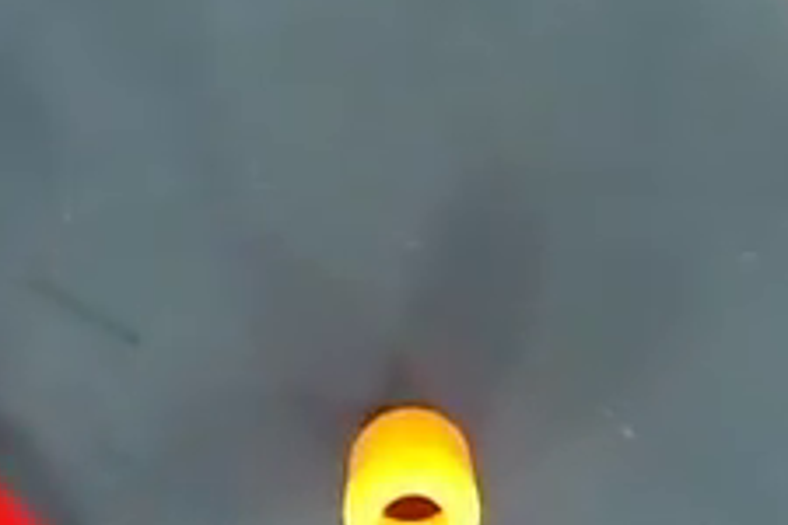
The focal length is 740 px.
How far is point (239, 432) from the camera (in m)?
0.20
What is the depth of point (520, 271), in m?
0.20
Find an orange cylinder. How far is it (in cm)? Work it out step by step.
Pixel: (415, 495)
Edges: (344, 497), (478, 497)
Apparent size = 478 − 344 = 134 px
Real size ≈ 3.0 cm
Depth = focal length × real size / apparent size = 740 × 3.0 / 134 = 16.6 cm
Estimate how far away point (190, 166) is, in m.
0.20
